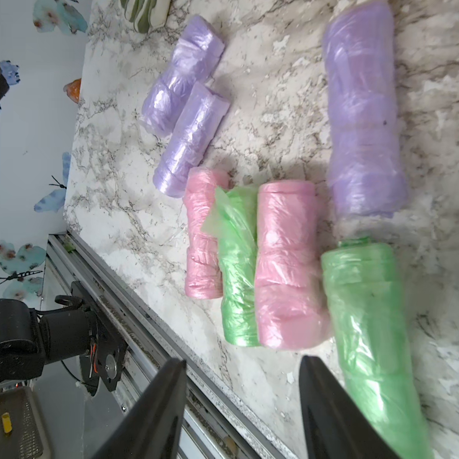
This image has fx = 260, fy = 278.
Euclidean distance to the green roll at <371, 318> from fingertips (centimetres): 8
